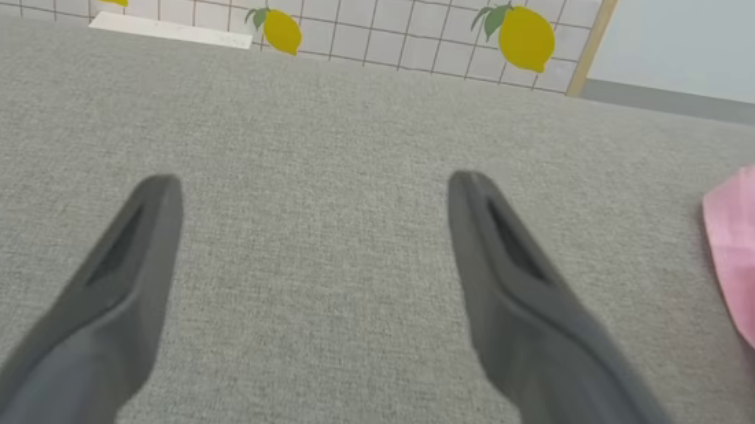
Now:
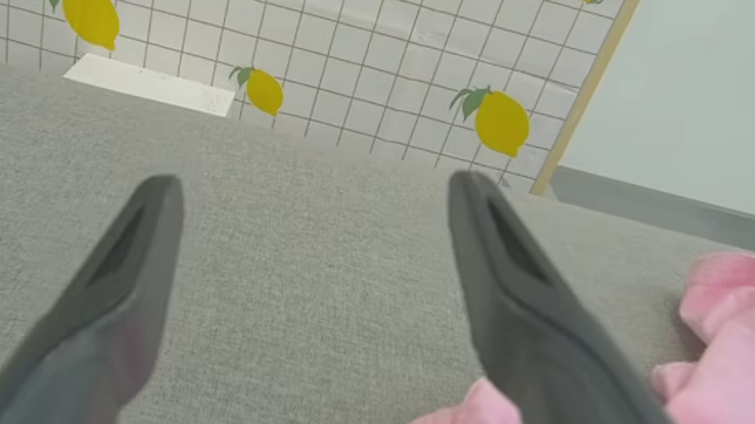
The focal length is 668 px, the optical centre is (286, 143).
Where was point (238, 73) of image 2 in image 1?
[253, 15]
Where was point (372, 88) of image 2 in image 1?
[390, 16]
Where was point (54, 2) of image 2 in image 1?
out of view
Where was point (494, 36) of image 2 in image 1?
out of view
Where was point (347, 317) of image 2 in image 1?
[384, 219]
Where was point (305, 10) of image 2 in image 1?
out of view
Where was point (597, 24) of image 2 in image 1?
out of view
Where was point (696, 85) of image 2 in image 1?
out of view
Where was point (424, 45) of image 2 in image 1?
out of view
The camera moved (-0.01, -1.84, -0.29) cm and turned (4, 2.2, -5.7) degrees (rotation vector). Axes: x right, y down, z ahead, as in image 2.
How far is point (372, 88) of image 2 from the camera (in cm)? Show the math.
Match in image 1: (390, 16)
Lens distortion: small
With the camera's turn undone = (390, 16) rotated by (-4, -2.2, 5.7) degrees = (373, 74)
Disparity in y = 74 − 88 = -14 px
Pixels from centre = 74 − 143 = -69 px
Depth = (focal length × move down − pixels from centre × move ahead) ÷ disparity = (668 × (-1.84) − (-69) × (-0.29)) ÷ (-14) = (-1229.12 − 20.01) ÷ (-14) = -1249.13 ÷ (-14) = 89.2 cm
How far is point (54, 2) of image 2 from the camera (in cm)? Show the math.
Match in image 1: out of view, so can't triangulate
Depth ≈ 88.7 cm
